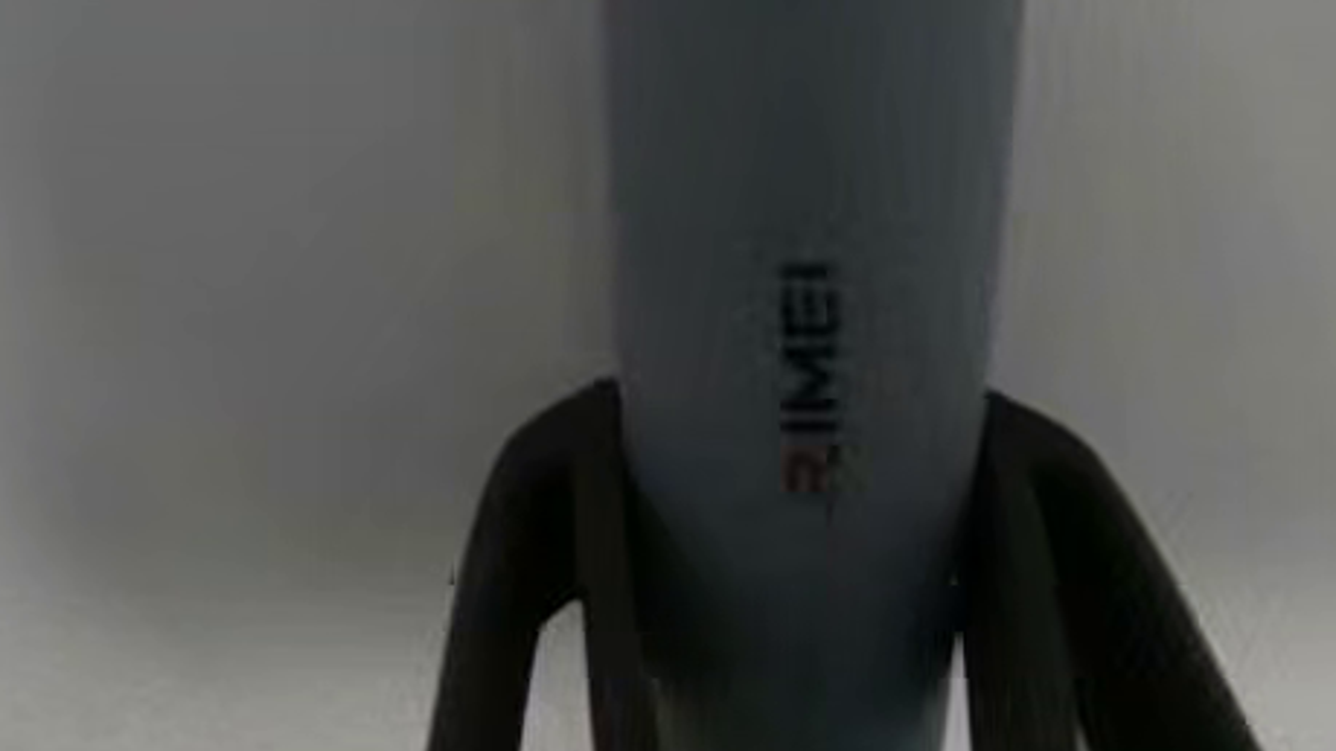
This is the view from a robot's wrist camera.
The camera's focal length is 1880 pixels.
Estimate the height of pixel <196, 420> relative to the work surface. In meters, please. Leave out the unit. 0.00
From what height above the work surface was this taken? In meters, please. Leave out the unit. 0.12
